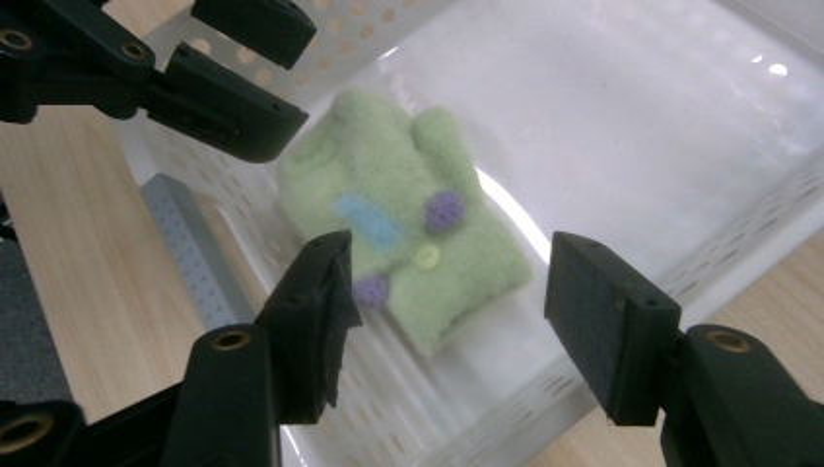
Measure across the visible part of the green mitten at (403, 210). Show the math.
Actual span: about 10.5 cm
Edge pixels: (328, 114), (477, 306)
Span in pixels = sqrt((477 - 328)^2 + (306 - 114)^2) = 243 px
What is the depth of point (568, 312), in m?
0.092
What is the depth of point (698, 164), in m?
0.197
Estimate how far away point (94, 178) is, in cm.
26.8
